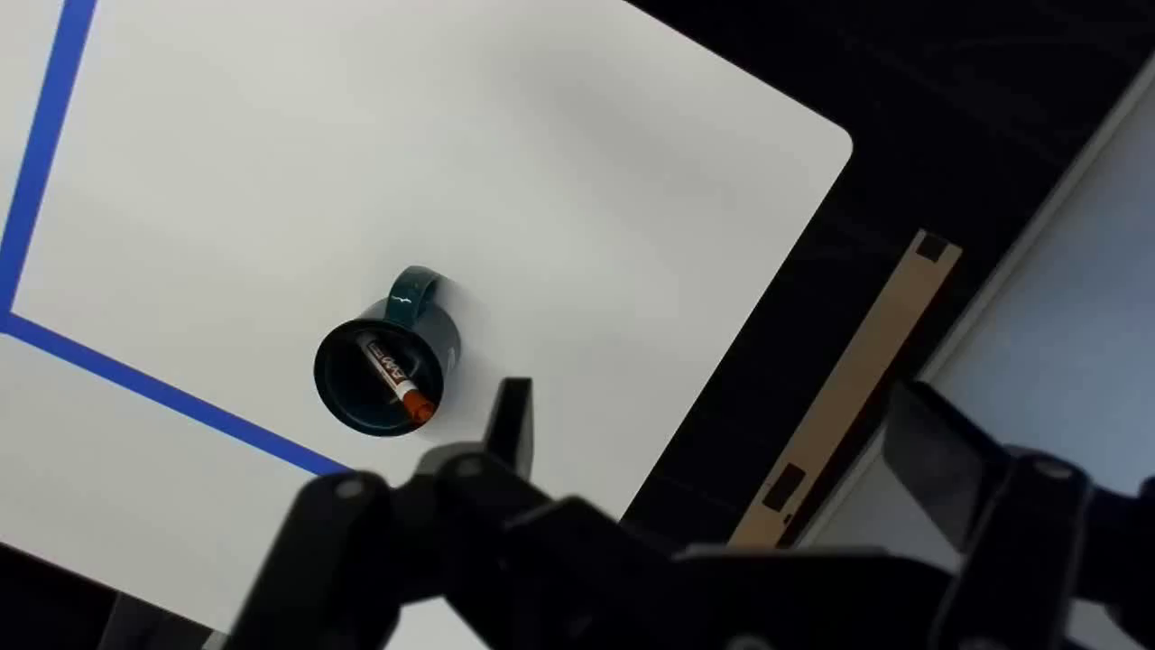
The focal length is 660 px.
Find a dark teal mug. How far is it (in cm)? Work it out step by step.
Position in the image: (407, 321)
Edges: (361, 314), (436, 404)
Apparent size = √((436 − 361)² + (404 − 314)²) = 117 px
Physical size ≈ 9.3 cm
Depth = focal length × physical size ÷ apparent size = 660 × 9.3 ÷ 117 = 52.5 cm
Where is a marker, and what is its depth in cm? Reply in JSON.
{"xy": [419, 407], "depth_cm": 52.3}
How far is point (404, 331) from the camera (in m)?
0.52
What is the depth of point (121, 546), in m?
0.70
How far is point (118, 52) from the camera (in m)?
0.54
